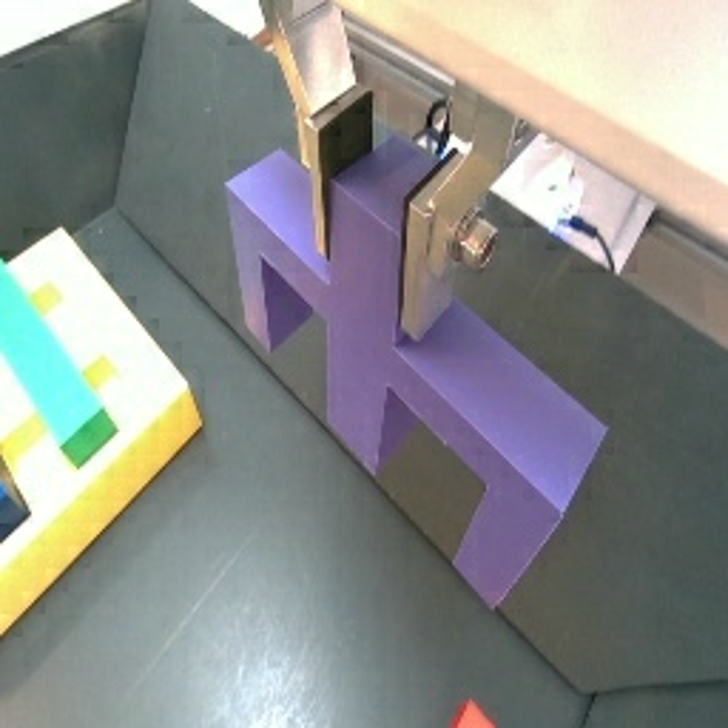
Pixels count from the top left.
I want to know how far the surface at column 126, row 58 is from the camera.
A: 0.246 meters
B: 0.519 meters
B: 0.519 meters
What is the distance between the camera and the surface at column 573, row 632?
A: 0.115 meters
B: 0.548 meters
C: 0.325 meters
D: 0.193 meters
C: 0.325 meters
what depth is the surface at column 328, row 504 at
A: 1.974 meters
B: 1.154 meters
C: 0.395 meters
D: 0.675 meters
C: 0.395 meters
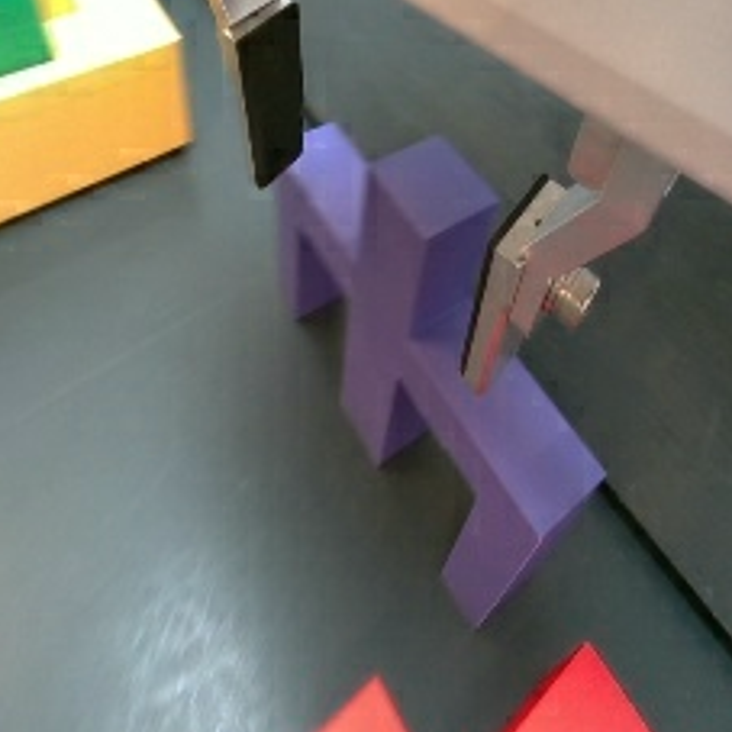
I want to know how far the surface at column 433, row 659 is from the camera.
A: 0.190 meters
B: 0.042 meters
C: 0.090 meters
A: 0.190 meters
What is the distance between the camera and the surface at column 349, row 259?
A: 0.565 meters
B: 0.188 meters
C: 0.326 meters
B: 0.188 meters
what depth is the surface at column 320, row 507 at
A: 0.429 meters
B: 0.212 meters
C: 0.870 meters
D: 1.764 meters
B: 0.212 meters
